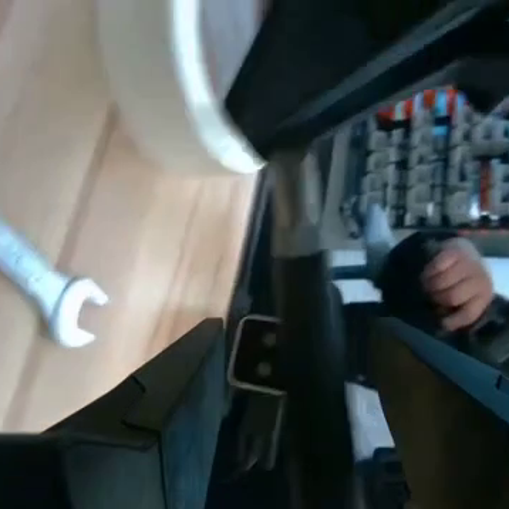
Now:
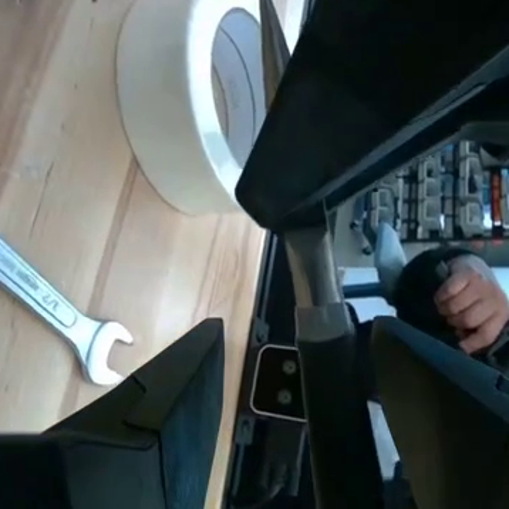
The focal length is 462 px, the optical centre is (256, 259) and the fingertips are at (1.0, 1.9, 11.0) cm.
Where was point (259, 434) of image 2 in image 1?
[237, 407]
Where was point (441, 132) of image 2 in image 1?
[430, 65]
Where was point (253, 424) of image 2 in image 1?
[232, 396]
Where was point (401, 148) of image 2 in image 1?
[390, 73]
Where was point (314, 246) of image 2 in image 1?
[298, 166]
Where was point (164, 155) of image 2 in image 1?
[144, 105]
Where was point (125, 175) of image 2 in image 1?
[102, 125]
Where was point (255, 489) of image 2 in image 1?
[231, 462]
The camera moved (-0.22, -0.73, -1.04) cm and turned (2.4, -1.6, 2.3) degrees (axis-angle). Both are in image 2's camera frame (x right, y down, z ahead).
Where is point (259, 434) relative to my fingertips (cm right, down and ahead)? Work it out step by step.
In image 1: (237, 407)
Lens distortion: small
With the camera's turn undone = (237, 407) rotated by (-2.4, 1.6, -2.3) degrees = (256, 429)
Disparity in y = 429 - 434 = -5 px, too small to triangulate
Depth ≈ 29.1 cm
Right of the camera = (x - centre x) · depth / focal length = (259 - 256) · 29.1 / 462 = 0.2 cm
Down from the camera = (y - centre y) · depth / focal length = (434 - 259) · 29.1 / 462 = 11.0 cm
From the fingertips = (right, down, depth) - fingertips = (0.2, 11.0, 29.1) - (1.0, 1.9, 11.0) = (-0.8, 9.1, 18.1) cm
Would closing now pinch that exact spot? no
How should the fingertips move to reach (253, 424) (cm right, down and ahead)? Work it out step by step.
In image 1: (232, 396)
Lens distortion: small
With the camera's turn undone = (232, 396) rotated by (-2.4, 1.6, -2.3) degrees = (251, 418)
Disparity in y = 418 - 424 = -6 px, too small to triangulate
Depth ≈ 29.4 cm
Right of the camera = (x - centre x) · depth / focal length = (253 - 256) · 29.4 / 462 = -0.2 cm
Down from the camera = (y - centre y) · depth / focal length = (424 - 259) · 29.4 / 462 = 10.5 cm
From the fingertips = (right, down, depth) - fingertips = (-0.2, 10.5, 29.4) - (1.0, 1.9, 11.0) = (-1.2, 8.6, 18.4) cm
Would closing now pinch that exact spot? no
